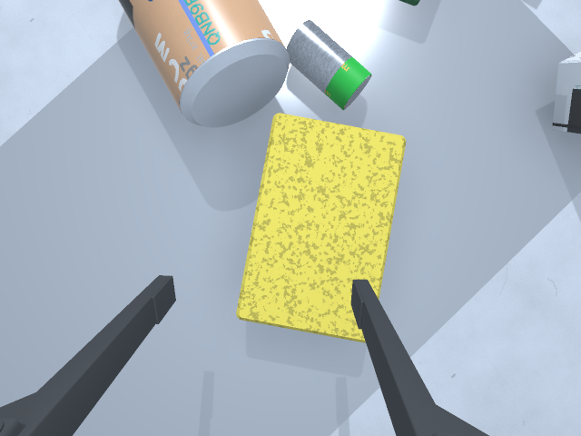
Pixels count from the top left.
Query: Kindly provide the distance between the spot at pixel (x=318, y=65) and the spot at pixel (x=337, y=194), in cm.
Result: Approx. 8 centimetres.
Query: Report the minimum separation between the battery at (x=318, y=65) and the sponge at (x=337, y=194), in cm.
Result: Approx. 2 centimetres.
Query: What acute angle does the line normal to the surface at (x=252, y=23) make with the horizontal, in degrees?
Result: Approx. 55 deg.
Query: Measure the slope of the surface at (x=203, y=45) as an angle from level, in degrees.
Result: Approx. 11 deg.
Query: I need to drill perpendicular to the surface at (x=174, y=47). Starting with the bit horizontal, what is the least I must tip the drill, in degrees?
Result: Approx. 57 deg.
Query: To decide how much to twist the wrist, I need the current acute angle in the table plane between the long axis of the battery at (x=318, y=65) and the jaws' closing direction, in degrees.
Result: Approx. 41 deg.
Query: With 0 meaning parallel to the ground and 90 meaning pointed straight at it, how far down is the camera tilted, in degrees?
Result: Approx. 88 deg.
